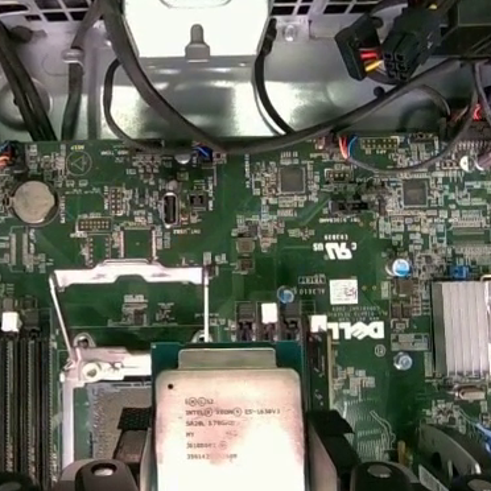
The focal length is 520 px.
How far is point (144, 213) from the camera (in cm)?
24.9
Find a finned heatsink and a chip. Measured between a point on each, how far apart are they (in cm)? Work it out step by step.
Finned heatsink: pixel (489, 326), depth ≈ 23.1 cm
Chip: pixel (292, 174), depth ≈ 25.0 cm
Gap across the image ≈ 10.9 cm
Depth gap = 25.0 − 23.1 = 1.9 cm
Straight-line distance = √(gap across the image² + depth gap²) = √(10.9² + 1.9²) = 11.1 cm
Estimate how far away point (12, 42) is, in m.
0.268
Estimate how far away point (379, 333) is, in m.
0.243
